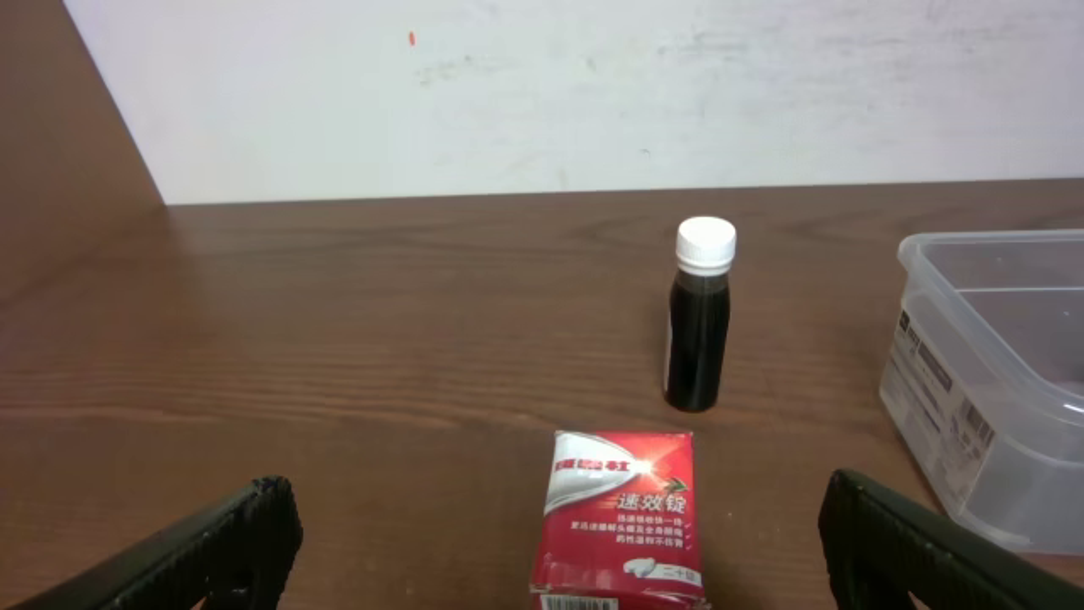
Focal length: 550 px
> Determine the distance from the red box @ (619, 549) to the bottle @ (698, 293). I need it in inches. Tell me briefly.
A straight line from the red box @ (619, 549) to the bottle @ (698, 293) would be 5.6 in long.
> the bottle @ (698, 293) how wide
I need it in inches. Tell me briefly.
Side to side, the width of the bottle @ (698, 293) is about 1.2 in.
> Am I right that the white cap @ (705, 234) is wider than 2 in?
No.
